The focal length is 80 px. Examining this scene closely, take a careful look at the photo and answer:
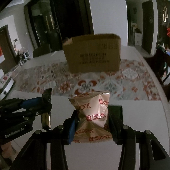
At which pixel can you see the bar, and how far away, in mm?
(46, 111), 133 mm

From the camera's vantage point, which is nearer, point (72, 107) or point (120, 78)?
point (72, 107)

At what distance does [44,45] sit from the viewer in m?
0.836

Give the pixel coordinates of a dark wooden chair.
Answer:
[167, 70]

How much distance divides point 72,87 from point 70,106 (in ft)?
0.291

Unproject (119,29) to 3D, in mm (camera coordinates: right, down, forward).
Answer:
(546, -952, 1047)

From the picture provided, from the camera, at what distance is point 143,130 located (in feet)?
0.474

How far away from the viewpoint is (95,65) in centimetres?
33.7

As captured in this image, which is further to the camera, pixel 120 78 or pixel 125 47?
pixel 125 47

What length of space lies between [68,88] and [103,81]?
0.462 feet

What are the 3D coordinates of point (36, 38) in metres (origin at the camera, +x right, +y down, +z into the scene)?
(-1.264, -1.187, 1.520)

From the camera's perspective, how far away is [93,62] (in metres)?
0.329

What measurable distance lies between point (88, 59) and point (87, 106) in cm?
26.3

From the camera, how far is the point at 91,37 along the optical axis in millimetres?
372

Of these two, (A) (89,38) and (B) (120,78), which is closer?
(B) (120,78)

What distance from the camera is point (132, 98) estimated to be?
22.5cm

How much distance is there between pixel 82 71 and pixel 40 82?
9.54 inches

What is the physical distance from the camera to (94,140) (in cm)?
8.1

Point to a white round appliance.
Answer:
(5, 86)

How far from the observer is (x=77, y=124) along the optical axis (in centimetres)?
8.6
